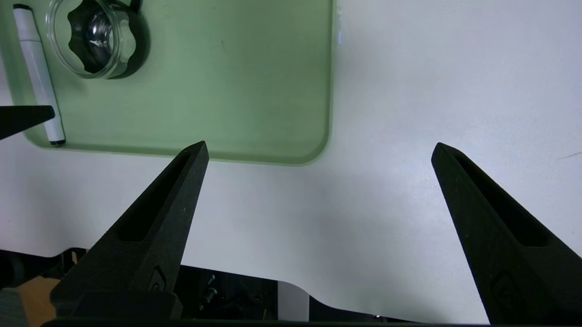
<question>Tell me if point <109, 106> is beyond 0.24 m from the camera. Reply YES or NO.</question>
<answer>YES</answer>
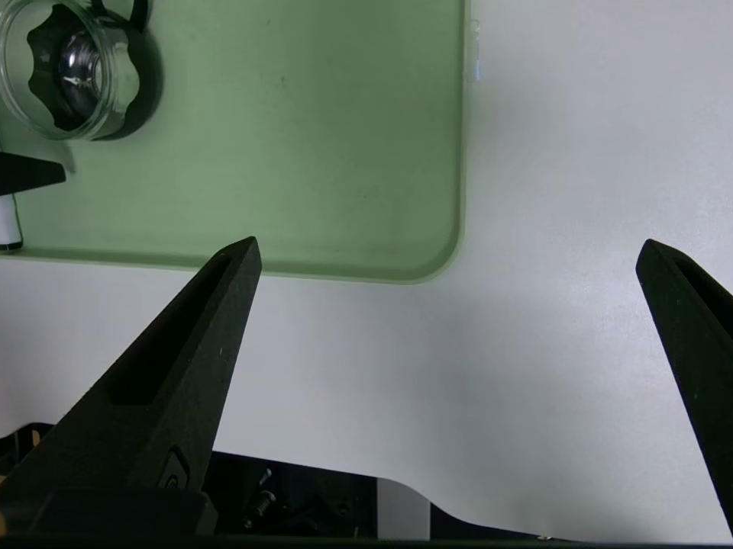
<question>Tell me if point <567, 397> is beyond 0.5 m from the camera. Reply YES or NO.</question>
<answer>NO</answer>
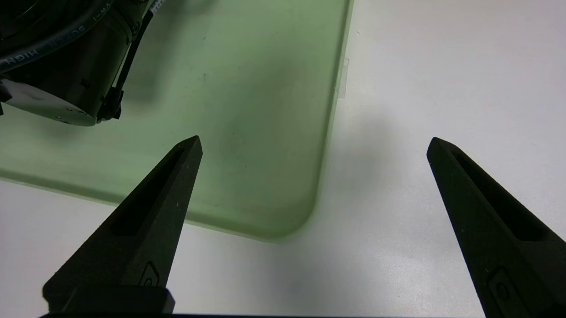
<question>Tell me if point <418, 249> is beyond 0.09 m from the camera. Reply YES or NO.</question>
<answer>YES</answer>
